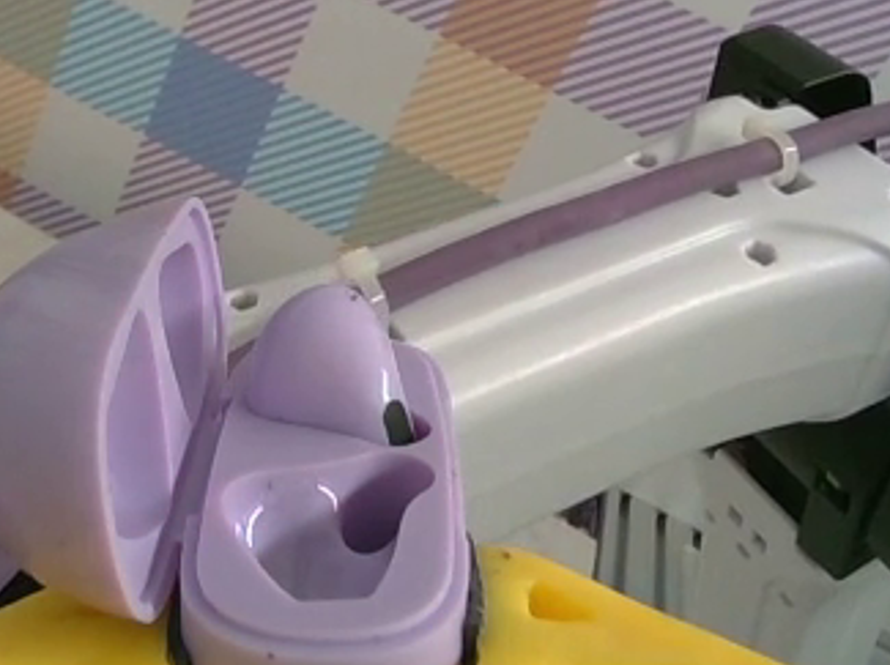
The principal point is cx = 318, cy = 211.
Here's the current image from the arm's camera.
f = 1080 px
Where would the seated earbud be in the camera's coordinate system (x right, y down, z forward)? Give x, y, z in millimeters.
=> [0, 13, 88]
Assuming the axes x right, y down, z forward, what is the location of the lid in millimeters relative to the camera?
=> [-15, 11, 71]
